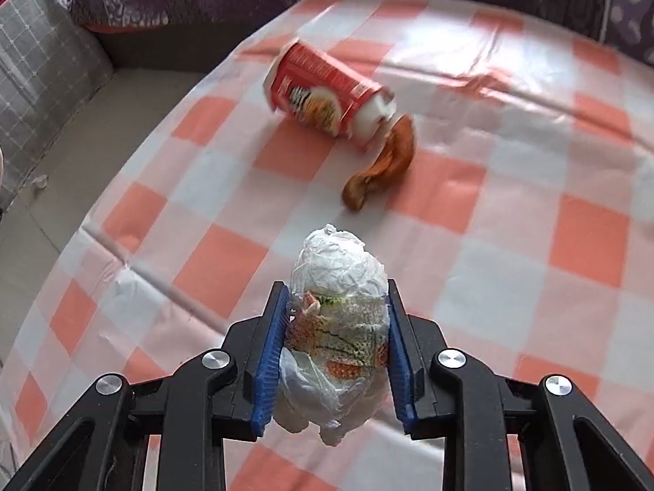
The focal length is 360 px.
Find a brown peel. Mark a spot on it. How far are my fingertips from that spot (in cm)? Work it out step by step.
Where the fingertips would meet: at (339, 303), depth ≈ 12.9 cm
Brown peel: at (383, 168), depth ≈ 22.7 cm
Forward = object depth − fingertip depth = 22.7 − 12.9 = 9.8 cm
Right of the fingertips ≈ 2.9 cm
Down from the fingertips ≈ -6.0 cm
Distance = √(forward² + right² + down²) = √(9.8² + 2.9² + (-6.0)²) = 11.9 cm
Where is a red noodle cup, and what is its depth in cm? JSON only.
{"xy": [325, 99], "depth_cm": 25.0}
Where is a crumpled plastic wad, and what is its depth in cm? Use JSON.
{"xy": [339, 308], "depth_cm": 9.7}
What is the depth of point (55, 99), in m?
0.898
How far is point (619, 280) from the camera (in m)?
0.169
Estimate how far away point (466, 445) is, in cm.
5.1
